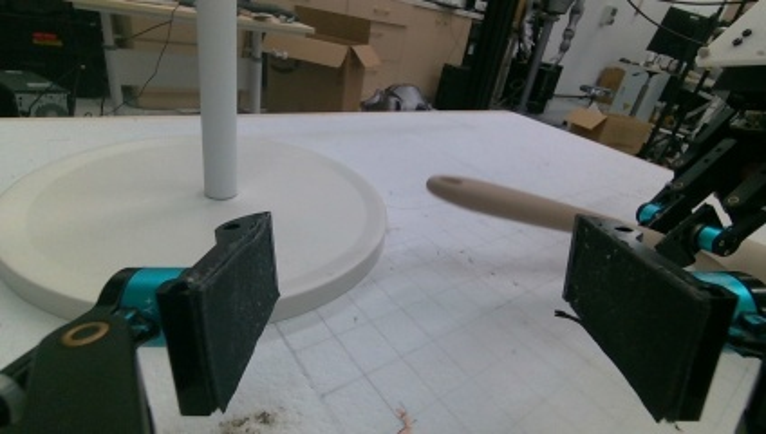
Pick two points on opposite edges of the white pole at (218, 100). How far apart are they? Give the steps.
Actual span ~ 1.8 cm
Edges: (201, 100), (235, 100)
Apparent span = 235 - 201 = 34 px
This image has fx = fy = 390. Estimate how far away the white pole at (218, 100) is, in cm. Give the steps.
Depth = focal length * actual span / apparent span = 390 * 1.8 / 34 = 20.6 cm
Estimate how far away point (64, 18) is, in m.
2.013
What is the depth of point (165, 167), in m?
0.263
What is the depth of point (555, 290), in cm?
23.5
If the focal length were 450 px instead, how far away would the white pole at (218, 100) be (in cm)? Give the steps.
Depth = focal length * actual span / apparent span = 450 * 1.8 / 34 = 23.8 cm
